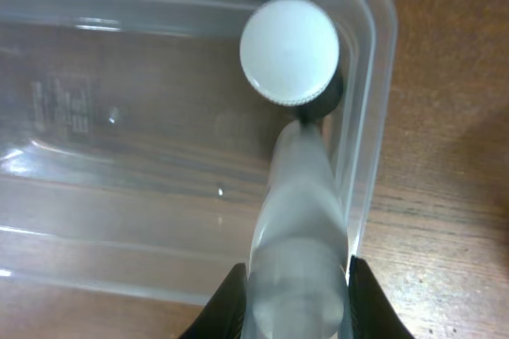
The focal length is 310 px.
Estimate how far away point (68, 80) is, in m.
0.213
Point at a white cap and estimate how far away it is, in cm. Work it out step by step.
Location: (289, 42)
Endpoints: (240, 52), (338, 52)
Apparent size = 338 − 240 = 98 px
Physical size ≈ 2.7 cm
Distance from the camera = focal length × physical size / apparent size = 310 × 2.7 / 98 = 8.5 cm
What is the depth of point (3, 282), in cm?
26.1
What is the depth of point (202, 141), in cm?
21.7
